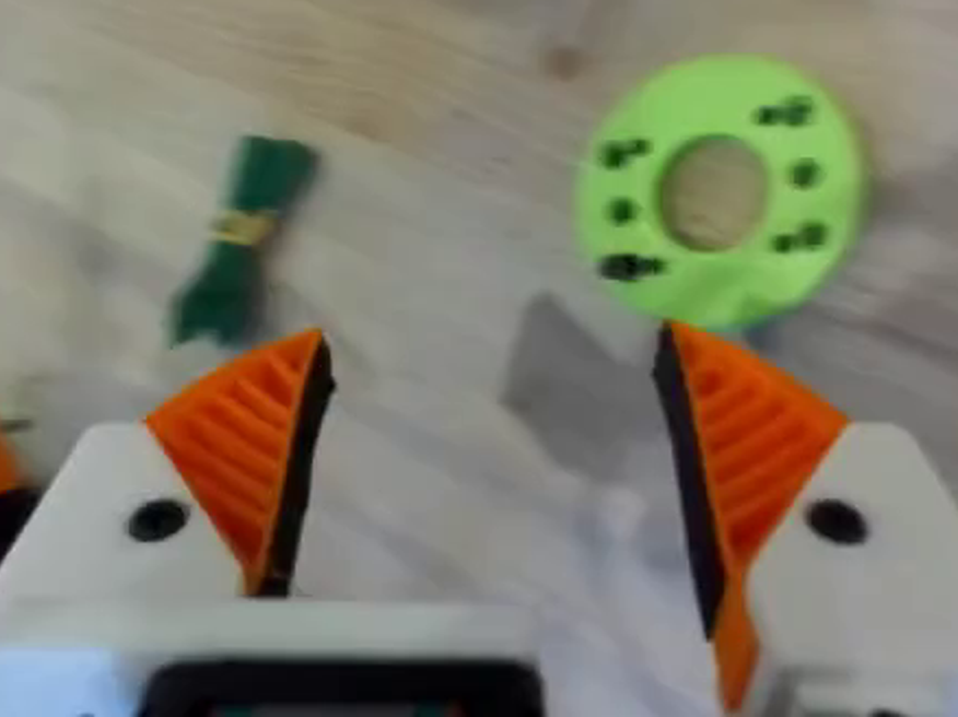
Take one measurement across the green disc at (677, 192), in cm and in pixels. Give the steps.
Physical size ≈ 8.8 cm
Endpoints: (578, 192), (862, 192)
Size in pixels = 862 - 578 = 284 px
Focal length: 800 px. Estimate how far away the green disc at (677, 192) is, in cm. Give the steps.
Distance from the camera = focal length × physical size / size in pixels = 800 × 8.8 / 284 = 24.8 cm
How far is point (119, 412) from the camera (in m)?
0.41
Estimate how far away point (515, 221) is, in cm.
30.8
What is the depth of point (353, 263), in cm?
34.1
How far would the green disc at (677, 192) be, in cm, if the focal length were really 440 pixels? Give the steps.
Distance from the camera = focal length × physical size / size in pixels = 440 × 8.8 / 284 = 13.6 cm
